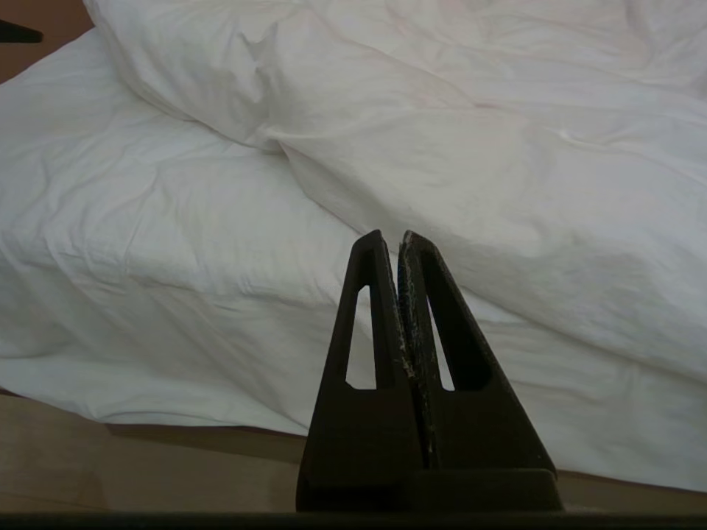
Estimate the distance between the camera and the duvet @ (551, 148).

Seen from the camera, the duvet @ (551, 148) lies at a depth of 456 mm.

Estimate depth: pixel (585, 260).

Along the camera's viewing axis, pixel (585, 260) is 408 mm out.

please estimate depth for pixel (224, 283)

The estimated depth of pixel (224, 283) from the camera is 493 mm.

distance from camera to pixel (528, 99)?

The estimated depth of pixel (528, 99) from the camera is 534 mm.

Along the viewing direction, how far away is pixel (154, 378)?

The picture puts pixel (154, 378) at a depth of 625 mm.

